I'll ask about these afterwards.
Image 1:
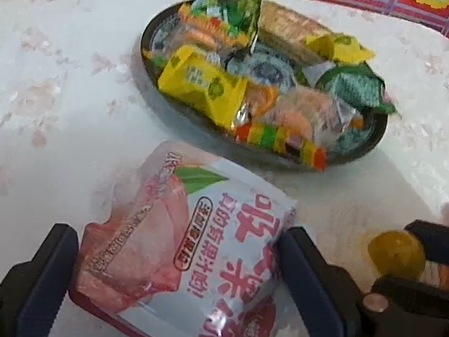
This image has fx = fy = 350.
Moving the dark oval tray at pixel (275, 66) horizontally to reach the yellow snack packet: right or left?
left

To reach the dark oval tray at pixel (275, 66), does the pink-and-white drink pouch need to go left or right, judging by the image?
right

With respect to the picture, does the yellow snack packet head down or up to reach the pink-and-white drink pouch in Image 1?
down

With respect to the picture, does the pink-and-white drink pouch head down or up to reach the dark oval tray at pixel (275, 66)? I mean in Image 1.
up

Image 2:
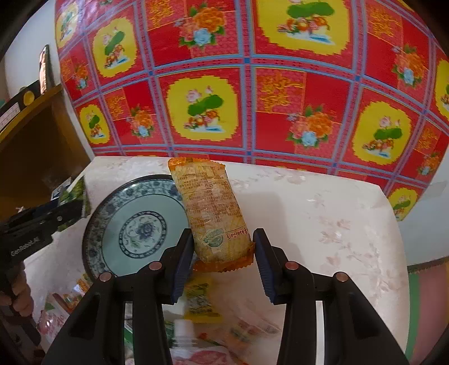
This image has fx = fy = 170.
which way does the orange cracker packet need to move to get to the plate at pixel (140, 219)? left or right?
left

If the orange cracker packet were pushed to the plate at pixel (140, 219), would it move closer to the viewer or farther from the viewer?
farther

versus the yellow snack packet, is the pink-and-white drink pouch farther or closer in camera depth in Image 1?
closer

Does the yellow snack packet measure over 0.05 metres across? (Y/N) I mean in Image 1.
N

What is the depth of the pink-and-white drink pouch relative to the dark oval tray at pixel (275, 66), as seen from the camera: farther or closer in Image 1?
closer

